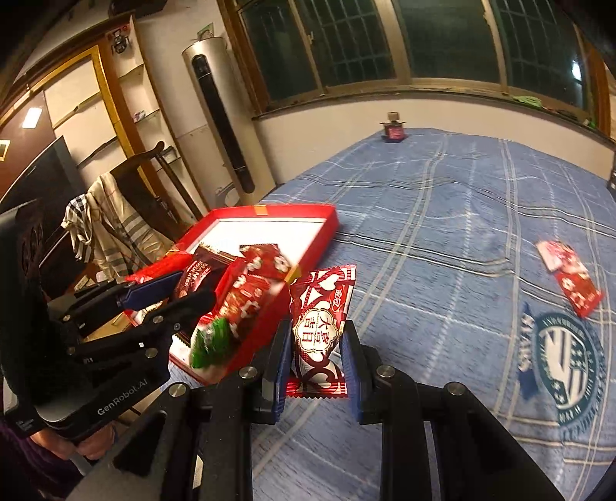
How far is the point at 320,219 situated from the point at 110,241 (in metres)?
0.653

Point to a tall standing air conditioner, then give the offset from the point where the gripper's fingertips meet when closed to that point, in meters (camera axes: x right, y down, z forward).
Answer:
(220, 116), offset (-0.733, -1.200, 1.350)

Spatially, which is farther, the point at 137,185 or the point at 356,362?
the point at 137,185

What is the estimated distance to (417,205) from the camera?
1.066 ft

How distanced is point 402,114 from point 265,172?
4.256ft

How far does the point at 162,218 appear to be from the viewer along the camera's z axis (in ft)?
2.386

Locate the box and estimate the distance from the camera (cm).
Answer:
(270,212), 37.0 cm

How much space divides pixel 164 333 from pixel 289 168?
2.137 m

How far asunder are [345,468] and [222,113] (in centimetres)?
202.5

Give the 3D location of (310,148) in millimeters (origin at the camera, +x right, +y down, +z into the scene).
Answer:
(-23, -943, 1746)

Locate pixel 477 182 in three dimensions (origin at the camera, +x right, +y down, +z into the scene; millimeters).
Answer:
(268, -135, 302)

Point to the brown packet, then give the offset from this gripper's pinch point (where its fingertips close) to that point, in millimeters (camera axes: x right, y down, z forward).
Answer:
(196,276), offset (-87, -29, 30)

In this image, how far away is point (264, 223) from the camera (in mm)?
374

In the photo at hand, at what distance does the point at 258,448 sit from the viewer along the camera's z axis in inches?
5.63

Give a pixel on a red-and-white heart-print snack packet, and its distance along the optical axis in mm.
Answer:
[322,324], 110 mm

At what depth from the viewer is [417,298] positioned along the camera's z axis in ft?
0.711

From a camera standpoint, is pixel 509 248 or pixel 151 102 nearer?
pixel 509 248

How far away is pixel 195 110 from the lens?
149.7 centimetres

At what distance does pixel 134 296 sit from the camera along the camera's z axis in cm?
13.2

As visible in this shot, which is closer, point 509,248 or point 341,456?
point 341,456

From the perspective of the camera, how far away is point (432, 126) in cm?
107.6

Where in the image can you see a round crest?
(570,362)
